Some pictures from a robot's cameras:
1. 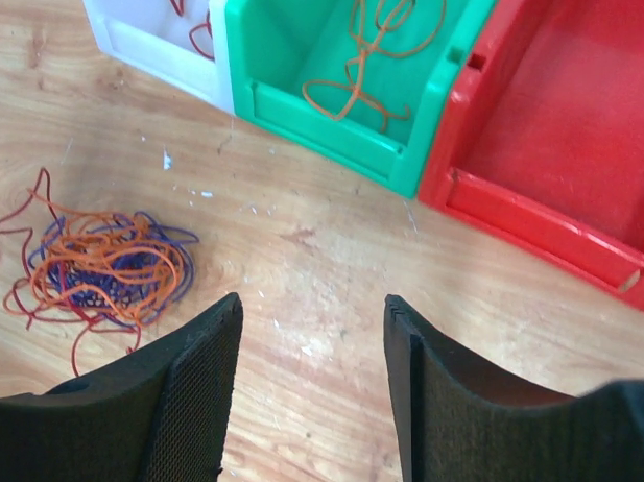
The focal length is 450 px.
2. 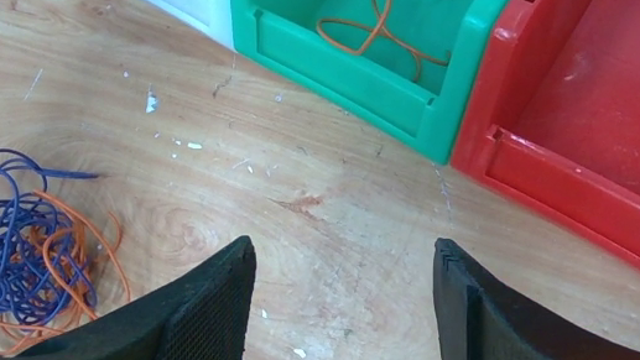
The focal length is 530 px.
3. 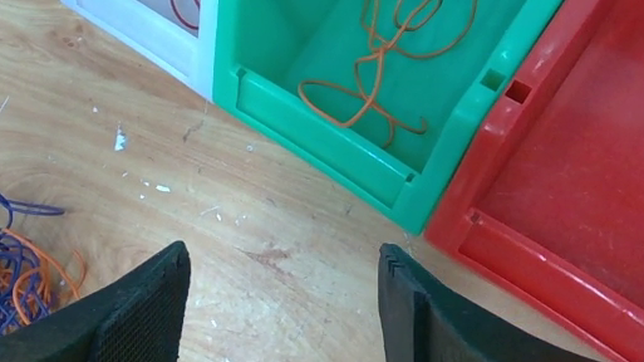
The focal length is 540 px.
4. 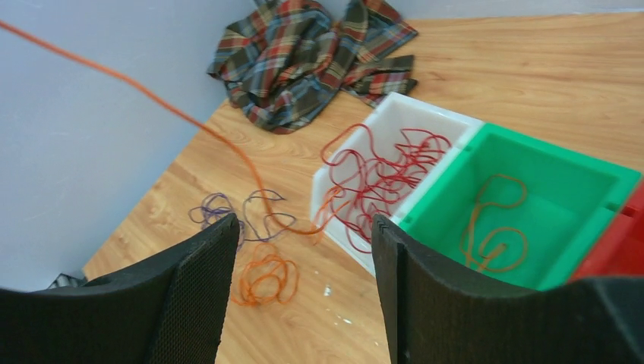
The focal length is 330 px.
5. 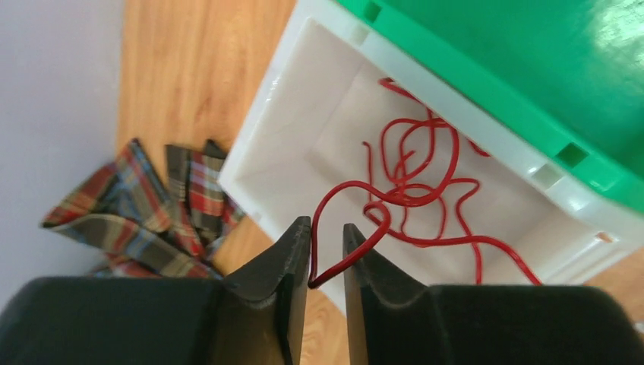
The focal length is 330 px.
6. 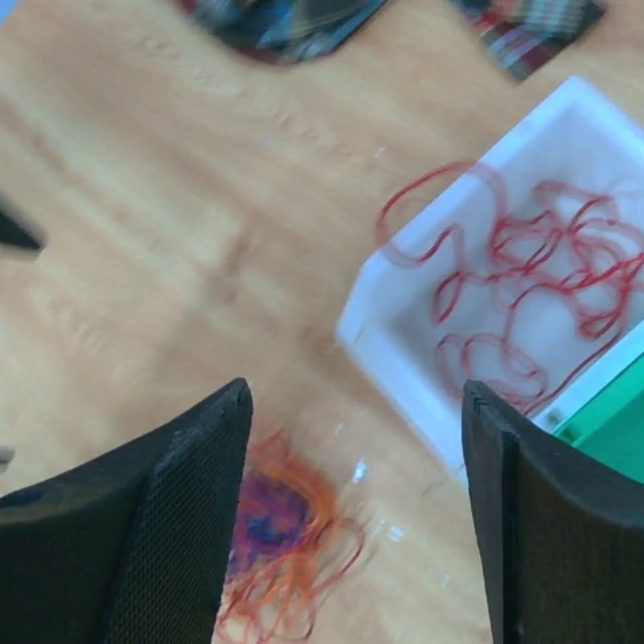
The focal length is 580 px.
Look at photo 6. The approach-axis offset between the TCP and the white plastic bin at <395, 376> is 9.9 cm.
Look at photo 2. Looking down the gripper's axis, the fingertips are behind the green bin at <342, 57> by 10.5 cm.
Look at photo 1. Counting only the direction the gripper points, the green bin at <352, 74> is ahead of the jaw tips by 18.5 cm.
